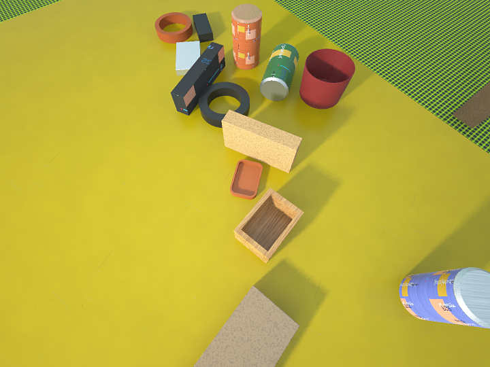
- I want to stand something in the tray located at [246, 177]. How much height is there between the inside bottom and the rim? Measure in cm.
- approx. 0.8 centimeters
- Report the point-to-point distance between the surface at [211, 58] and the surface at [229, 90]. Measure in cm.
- approx. 8.1 centimeters
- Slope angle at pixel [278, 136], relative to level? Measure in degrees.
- approx. 0 degrees
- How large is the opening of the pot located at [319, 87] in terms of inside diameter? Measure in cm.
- approx. 10.2 centimeters
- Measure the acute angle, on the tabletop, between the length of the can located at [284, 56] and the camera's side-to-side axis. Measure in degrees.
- approx. 73 degrees
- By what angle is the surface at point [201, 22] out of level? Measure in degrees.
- approx. 0 degrees
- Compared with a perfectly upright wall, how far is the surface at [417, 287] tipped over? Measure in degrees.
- approx. 0 degrees
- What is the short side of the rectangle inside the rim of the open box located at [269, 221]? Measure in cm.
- approx. 5.4 centimeters
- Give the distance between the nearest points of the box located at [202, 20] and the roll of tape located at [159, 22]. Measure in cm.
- approx. 0.8 centimeters
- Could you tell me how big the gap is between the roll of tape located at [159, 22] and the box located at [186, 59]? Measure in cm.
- approx. 2.3 centimeters
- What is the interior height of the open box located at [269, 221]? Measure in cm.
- approx. 4.6 centimeters
